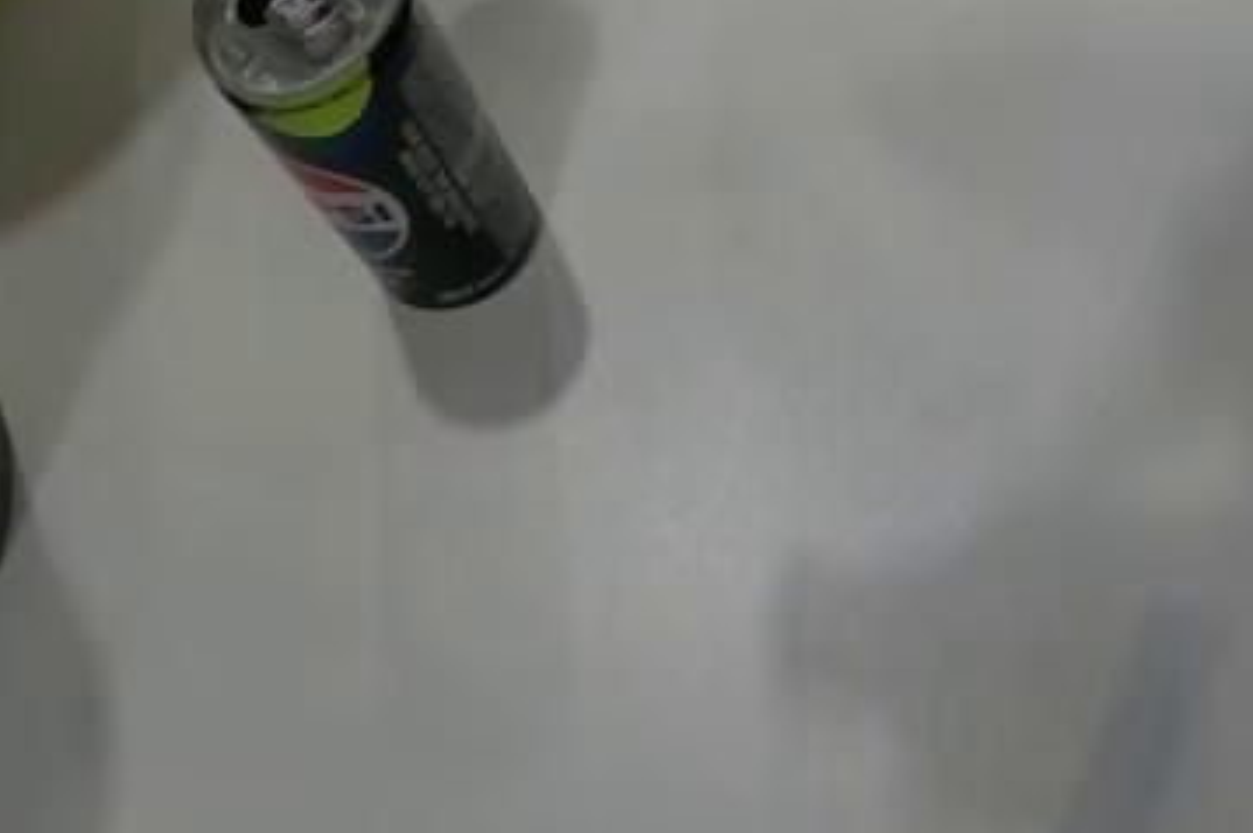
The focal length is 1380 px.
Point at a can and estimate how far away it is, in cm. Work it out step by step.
Position in the image: (369, 106)
Endpoints: (286, 164), (457, 62)
Size in the image = √((457 - 286)² + (164 - 62)²) = 199 px
True size ≈ 4.9 cm
Distance = focal length · true size / size in the image = 1380 · 4.9 / 199 = 34.0 cm
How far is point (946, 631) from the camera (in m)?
0.344
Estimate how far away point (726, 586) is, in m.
0.359
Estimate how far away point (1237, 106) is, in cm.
37.0
